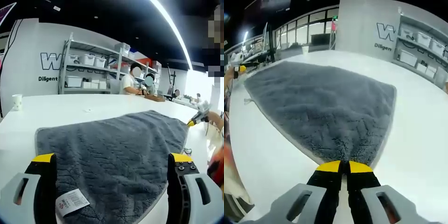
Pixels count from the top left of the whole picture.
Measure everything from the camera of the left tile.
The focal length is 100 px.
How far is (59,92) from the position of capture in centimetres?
230.2

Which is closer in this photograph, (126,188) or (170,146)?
(126,188)

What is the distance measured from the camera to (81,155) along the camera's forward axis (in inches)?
7.86

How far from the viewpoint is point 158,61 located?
483.6 cm

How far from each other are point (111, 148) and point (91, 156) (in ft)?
0.197

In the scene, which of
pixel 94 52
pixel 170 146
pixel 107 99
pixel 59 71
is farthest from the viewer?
pixel 94 52

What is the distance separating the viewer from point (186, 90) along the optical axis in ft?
14.836

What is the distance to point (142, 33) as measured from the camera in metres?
2.344

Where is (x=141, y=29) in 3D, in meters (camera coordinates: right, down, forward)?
(0.905, -2.504, 2.106)

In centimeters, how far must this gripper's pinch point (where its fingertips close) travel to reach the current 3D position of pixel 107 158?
9.4

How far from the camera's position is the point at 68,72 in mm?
2384

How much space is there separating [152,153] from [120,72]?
9.959 ft

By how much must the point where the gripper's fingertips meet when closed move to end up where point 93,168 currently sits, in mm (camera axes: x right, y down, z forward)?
(-32, 59, 43)

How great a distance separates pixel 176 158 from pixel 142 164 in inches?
4.96

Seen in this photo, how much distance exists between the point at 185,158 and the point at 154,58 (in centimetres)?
584.2

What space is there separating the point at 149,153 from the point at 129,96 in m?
1.233

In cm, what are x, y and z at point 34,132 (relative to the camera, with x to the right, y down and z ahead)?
(-24.9, 6.6, 24.2)

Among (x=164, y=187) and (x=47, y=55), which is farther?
(x=47, y=55)

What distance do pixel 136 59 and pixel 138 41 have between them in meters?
1.146

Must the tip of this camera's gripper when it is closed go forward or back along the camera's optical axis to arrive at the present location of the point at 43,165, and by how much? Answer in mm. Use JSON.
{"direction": "back", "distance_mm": 52}

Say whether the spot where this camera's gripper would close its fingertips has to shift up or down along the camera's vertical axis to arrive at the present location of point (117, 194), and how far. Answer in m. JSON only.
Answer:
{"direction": "down", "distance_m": 0.083}

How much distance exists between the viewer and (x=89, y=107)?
60.0cm

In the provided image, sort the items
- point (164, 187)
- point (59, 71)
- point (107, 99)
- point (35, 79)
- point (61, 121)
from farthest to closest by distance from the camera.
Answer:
point (59, 71)
point (35, 79)
point (107, 99)
point (61, 121)
point (164, 187)

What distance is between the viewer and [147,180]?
0.484 feet

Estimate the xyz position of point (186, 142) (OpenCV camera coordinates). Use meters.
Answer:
(0.303, 0.121, 0.301)

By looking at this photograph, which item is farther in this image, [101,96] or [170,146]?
[101,96]

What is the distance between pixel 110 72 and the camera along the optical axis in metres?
3.207
